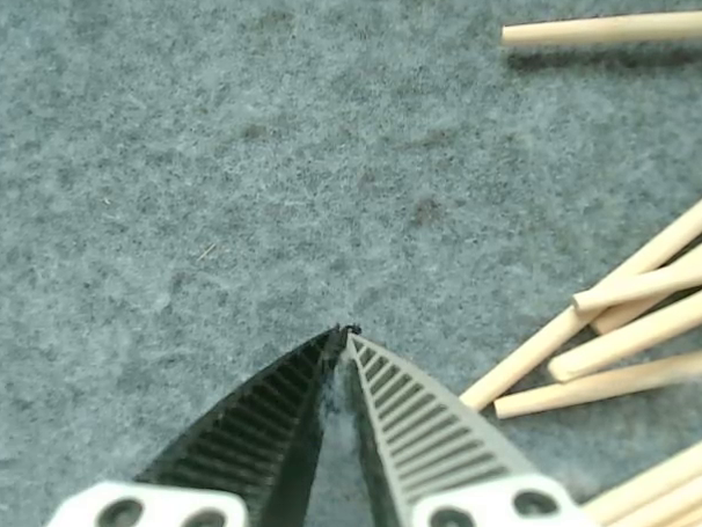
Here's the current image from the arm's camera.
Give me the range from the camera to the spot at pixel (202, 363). 136 mm.
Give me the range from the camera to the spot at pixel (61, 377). 141 mm.
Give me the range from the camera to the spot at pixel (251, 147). 139 mm.
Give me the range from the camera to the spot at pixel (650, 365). 119 mm.
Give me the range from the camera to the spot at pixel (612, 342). 112 mm.
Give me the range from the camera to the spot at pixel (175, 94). 143 mm.
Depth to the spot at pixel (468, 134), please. 131 mm.
